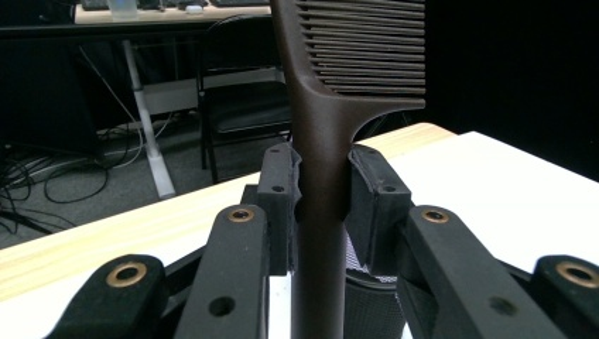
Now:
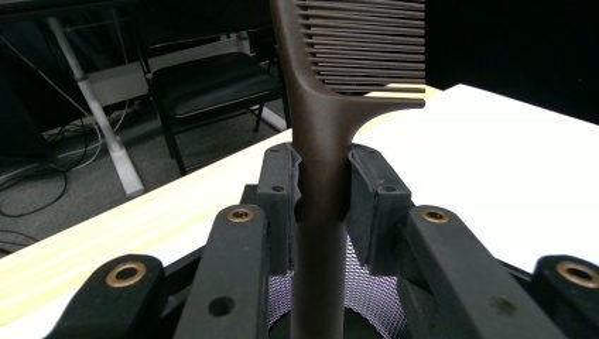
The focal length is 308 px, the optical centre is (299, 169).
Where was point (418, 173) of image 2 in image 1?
[428, 194]
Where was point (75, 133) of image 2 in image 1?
[119, 136]
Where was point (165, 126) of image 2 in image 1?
[205, 139]
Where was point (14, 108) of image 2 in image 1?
[80, 108]
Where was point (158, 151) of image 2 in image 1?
[191, 161]
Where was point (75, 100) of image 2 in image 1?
[127, 107]
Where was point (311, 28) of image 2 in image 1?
moved
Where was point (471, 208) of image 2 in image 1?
[466, 224]
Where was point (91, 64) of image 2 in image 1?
[144, 77]
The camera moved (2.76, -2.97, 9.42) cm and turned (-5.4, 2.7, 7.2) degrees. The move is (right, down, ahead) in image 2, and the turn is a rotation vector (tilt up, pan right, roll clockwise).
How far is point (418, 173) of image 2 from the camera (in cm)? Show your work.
Match in image 1: (428, 194)
Lens distortion: small
Corrected for the turn = (428, 194) rotated by (5.4, -2.7, -7.2) degrees = (411, 150)
Disparity in y = 150 - 173 = -23 px
Pixels from centre = 150 - 169 = -19 px
Depth = (focal length * move down - pixels from centre * move ahead) / disparity = (308 * (-2.97) - (-19) * 9.42) / (-23) = (-914.76 - (-178.98)) / (-23) = -735.78 / (-23) = 32.0 cm
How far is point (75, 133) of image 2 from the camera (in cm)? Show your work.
Match in image 1: (119, 136)
Lens distortion: small
Corrected for the turn = (119, 136) rotated by (5.4, -2.7, -7.2) degrees = (92, 130)
Disparity in x = 92 - 75 = 17 px
Pixels from centre = 92 - 299 = -207 px
Depth = (focal length * move right - pixels from centre * move ahead) / disparity = (308 * 2.76 - (-207) * 9.42) / 17 = (850.08 - (-1949.94)) / 17 = 2800.02 / 17 = 164.7 cm
